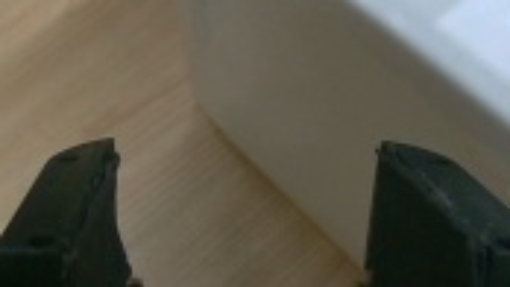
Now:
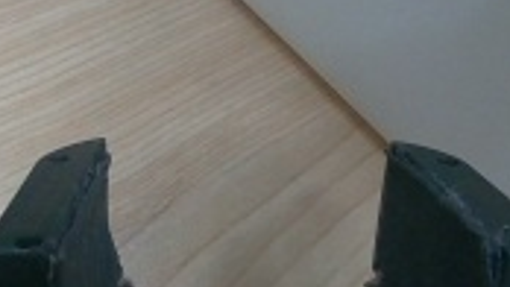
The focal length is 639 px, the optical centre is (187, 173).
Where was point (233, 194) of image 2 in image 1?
out of view
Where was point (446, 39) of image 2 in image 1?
hidden
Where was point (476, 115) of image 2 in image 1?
hidden
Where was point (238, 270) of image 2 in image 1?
out of view
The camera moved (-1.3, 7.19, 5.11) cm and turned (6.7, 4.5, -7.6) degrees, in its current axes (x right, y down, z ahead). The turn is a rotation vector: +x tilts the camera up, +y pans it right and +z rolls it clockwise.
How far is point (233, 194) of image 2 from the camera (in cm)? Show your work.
Match in image 1: out of view, so can't triangulate
Estimated depth ≈ 15.4 cm
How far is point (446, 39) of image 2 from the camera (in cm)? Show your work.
Match in image 1: hidden, so can't triangulate
Estimated depth ≈ 12.5 cm
